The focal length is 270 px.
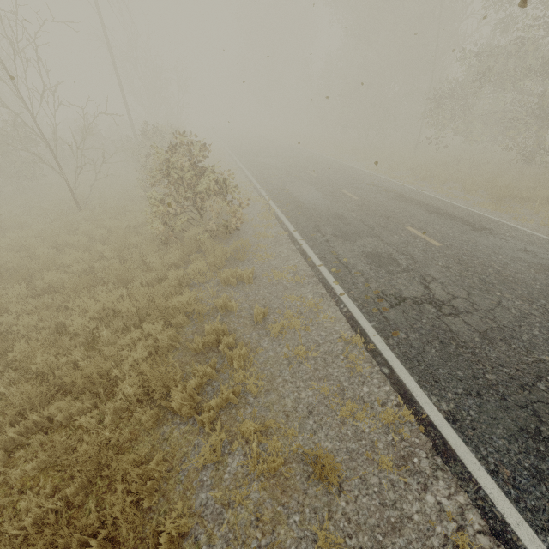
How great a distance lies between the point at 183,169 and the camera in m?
8.82

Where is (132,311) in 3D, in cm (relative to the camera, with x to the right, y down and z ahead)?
(-308, 81, 595)

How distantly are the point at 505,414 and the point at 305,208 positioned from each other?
9272mm

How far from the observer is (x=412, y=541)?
2.90 meters

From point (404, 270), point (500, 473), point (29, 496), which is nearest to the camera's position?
point (500, 473)

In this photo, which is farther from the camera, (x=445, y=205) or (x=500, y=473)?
(x=445, y=205)

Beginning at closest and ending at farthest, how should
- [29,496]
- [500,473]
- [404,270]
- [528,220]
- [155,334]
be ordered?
[500,473]
[29,496]
[155,334]
[404,270]
[528,220]

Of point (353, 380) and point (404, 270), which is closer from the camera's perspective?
point (353, 380)

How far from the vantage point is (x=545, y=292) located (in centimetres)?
596

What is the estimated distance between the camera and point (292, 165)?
753 inches

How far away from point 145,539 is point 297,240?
297 inches

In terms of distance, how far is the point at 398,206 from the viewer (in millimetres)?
11117

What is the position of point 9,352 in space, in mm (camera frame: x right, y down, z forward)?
(-4805, 1425, 4984)

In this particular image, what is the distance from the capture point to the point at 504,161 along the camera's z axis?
16156mm

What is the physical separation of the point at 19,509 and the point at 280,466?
3.28 meters

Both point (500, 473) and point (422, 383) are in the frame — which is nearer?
point (500, 473)

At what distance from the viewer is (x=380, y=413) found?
13.0ft

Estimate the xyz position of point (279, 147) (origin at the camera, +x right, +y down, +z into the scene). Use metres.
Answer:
(0.48, -12.97, 27.95)

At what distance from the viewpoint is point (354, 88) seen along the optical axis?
26734mm

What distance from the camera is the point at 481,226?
30.1 feet

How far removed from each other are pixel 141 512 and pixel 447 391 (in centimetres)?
443

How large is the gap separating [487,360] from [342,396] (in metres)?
2.50
